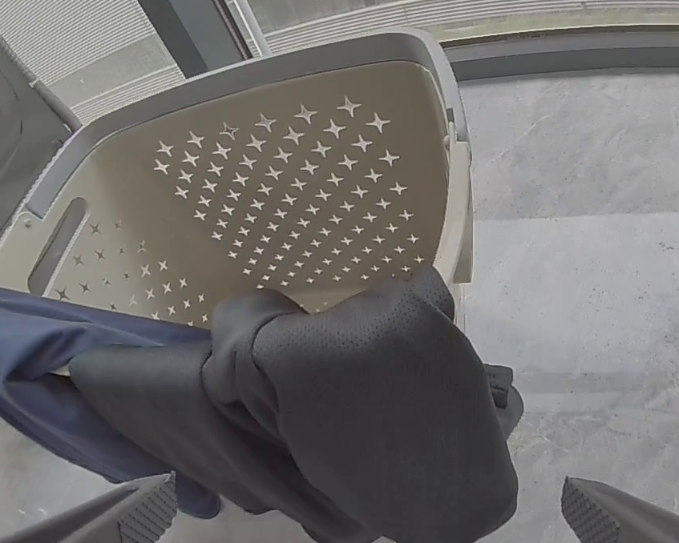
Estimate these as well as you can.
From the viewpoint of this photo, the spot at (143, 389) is 8.5 in away.
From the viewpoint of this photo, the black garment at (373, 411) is 6.0 in away.
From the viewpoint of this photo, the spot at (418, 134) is 13.2 in away.
